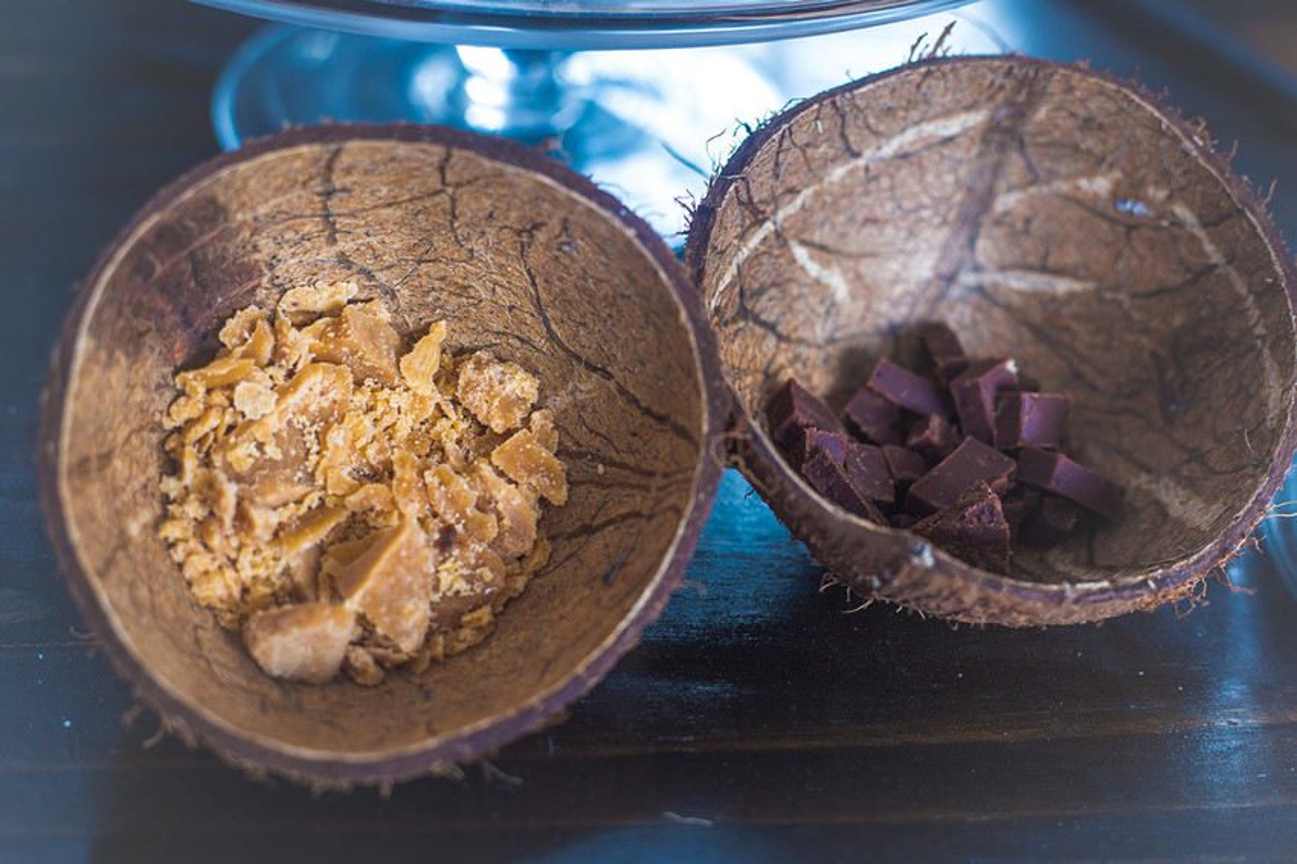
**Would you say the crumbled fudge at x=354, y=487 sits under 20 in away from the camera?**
yes

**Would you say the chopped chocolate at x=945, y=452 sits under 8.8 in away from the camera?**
no

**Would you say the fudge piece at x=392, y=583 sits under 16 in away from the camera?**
yes

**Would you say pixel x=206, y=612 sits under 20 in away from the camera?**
yes

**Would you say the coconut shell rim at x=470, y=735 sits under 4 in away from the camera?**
no

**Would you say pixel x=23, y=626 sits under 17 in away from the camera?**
yes

